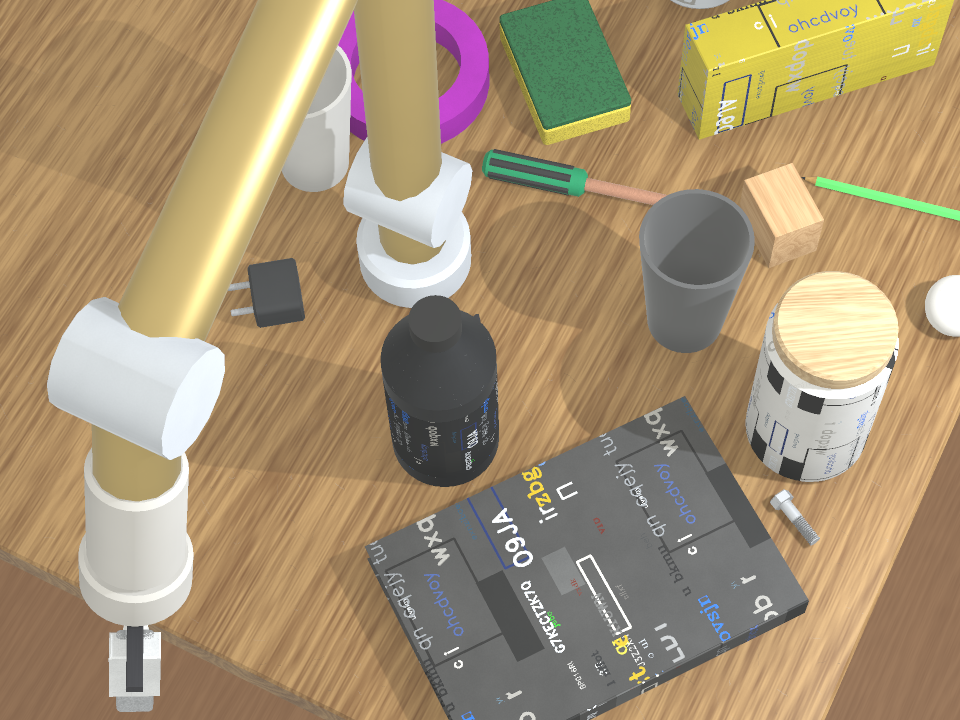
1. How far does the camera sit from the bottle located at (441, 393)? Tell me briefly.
1.17 metres, roughly.
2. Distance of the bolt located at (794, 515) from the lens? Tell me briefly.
That's 1.25 metres.
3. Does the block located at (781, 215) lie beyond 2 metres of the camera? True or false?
false
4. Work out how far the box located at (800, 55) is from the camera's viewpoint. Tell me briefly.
1.34 metres.
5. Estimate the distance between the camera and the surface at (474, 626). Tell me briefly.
Estimated at 1.21 metres.
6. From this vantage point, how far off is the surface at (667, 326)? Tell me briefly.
Roughly 1.28 metres.
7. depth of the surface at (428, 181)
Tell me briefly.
It's roughly 1.23 metres from the lens.
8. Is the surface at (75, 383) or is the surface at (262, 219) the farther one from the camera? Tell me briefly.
The farther one is the surface at (262, 219).
